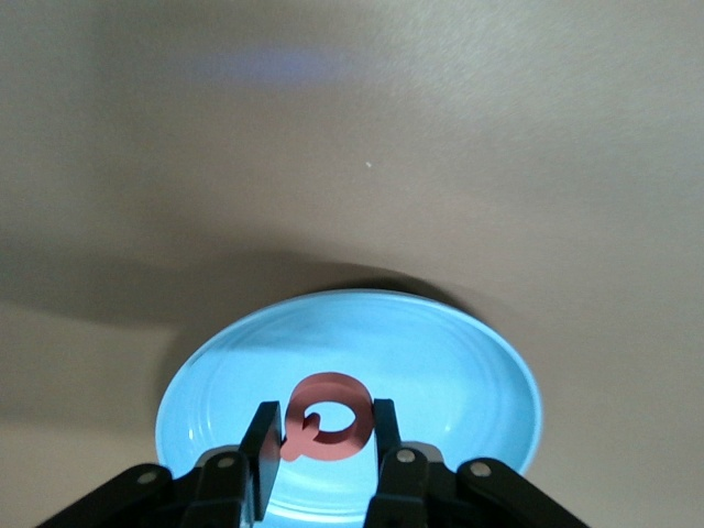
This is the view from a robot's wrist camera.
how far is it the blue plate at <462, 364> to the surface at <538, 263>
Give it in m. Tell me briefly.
That's roughly 0.064 m.
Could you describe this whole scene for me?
A black two-fingered gripper reaches in from the bottom of the view, with a reddish-pink letter Q between its fingertips. Behind the letter is a round, light blue plate resting on a plain beige-grey surface. Soft shadows fall across the surface to the left of the plate.
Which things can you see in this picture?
I can see a black gripper, a pinkish-red letter Q, a light blue plate and a plain beige-grey surface.
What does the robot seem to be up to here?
Picking up or placing a letter
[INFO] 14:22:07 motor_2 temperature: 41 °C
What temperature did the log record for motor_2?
The log recorded 41 °C for motor_2.
